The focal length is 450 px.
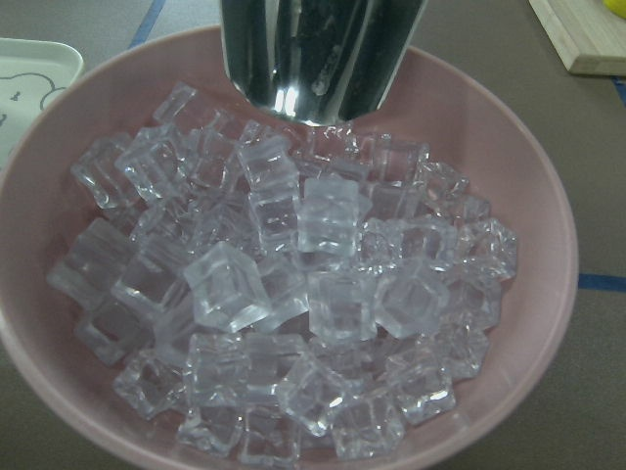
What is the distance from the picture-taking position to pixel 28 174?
16.4 cm

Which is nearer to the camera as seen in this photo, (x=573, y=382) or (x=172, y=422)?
(x=172, y=422)

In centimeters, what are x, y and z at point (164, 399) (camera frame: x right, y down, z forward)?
(-5.1, 5.5, 15.5)

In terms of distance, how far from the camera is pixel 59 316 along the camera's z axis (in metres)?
0.156

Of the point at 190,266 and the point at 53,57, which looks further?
the point at 53,57

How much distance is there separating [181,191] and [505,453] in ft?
0.607

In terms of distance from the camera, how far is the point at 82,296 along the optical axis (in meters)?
0.164

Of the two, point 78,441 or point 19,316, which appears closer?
point 19,316

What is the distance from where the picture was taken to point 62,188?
0.587 ft

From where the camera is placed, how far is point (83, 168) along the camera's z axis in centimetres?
18.7

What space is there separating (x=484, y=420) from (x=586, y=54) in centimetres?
36.6

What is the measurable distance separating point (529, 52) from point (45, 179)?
38.9 cm

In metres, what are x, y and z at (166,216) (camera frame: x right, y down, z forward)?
(-0.061, -0.009, 0.188)

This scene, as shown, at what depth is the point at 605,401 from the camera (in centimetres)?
22.1

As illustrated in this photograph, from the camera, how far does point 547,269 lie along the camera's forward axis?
162mm

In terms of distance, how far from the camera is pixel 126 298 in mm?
167

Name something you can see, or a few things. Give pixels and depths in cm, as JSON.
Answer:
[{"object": "cubes", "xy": [294, 295], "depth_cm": 17.5}]

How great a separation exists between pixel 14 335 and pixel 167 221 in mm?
75
